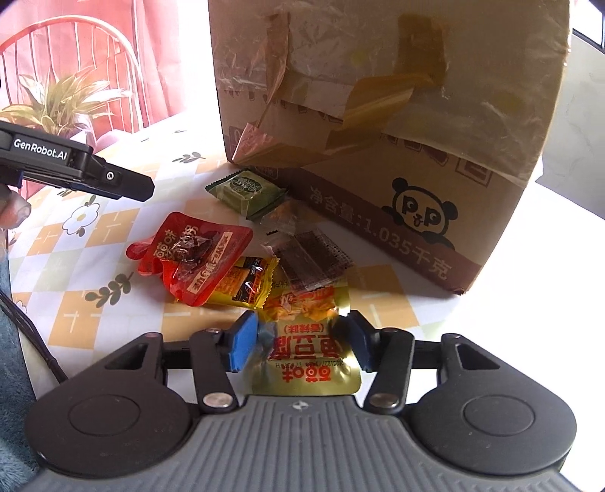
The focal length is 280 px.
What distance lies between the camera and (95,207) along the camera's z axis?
0.893ft

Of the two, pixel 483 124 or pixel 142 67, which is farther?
pixel 142 67

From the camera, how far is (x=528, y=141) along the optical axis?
0.308 ft

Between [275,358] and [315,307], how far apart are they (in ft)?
0.12

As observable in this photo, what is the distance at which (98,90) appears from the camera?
0.36 metres

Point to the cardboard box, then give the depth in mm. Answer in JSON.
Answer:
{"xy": [378, 114], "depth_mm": 125}

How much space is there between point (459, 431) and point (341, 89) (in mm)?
174

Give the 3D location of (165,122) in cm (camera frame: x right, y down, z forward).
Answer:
(-26.8, -25.3, 47.5)

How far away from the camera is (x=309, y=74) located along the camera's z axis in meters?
0.16

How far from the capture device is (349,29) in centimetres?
12.4

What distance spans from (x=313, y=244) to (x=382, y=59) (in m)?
0.14

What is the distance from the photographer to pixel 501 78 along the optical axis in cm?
8.6

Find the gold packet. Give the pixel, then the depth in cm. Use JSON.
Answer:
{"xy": [303, 352], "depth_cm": 12.1}

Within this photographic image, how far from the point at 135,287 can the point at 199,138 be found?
0.930 feet

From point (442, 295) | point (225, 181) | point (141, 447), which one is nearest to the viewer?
point (141, 447)

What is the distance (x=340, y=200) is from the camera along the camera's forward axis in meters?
0.22

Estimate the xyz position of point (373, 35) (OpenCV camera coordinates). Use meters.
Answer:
(0.040, -0.117, 0.117)

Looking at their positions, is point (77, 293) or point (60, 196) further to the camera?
point (60, 196)

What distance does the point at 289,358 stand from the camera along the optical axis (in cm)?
11.8
